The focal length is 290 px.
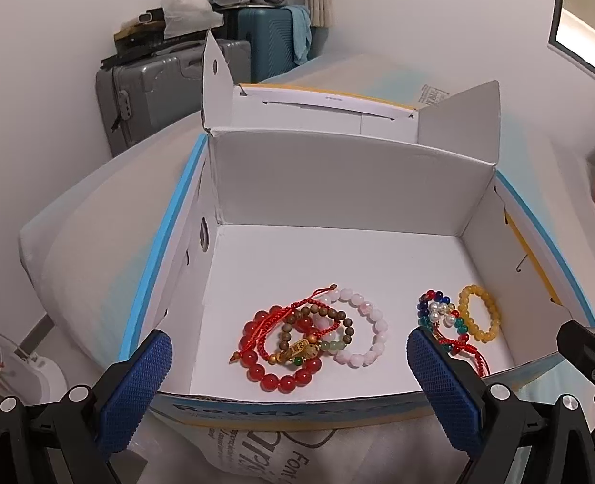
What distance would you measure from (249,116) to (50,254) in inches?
15.08

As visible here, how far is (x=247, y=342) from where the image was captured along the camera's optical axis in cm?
22.8

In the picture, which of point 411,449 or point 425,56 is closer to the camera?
point 411,449

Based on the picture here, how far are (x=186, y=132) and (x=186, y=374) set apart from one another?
1.421 ft

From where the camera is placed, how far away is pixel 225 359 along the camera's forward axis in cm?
22.6

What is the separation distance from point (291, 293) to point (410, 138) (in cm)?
39.4

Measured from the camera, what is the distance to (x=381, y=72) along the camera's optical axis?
95.2cm

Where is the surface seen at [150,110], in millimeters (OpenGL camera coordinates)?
(-348, 320, -590)

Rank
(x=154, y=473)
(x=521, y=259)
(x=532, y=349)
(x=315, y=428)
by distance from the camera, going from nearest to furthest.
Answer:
(x=315, y=428), (x=532, y=349), (x=521, y=259), (x=154, y=473)

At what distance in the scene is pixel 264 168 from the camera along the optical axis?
0.945ft

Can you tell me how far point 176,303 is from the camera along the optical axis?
0.598 ft

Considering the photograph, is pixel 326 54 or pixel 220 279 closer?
pixel 220 279

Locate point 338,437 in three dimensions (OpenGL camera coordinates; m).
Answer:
(0.033, -0.150, -0.189)

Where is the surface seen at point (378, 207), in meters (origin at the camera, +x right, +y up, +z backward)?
(0.094, 0.041, -0.329)

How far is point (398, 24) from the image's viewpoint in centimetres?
93.4

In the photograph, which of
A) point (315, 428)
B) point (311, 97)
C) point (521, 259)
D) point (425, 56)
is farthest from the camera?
point (425, 56)

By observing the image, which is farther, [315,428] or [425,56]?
[425,56]

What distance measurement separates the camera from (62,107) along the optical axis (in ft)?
1.789

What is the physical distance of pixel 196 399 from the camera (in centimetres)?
11.1

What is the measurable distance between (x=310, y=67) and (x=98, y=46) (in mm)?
715

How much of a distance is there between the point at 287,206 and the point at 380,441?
0.827 feet

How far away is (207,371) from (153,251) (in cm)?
12.1

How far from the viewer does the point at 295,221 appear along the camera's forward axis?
338 millimetres
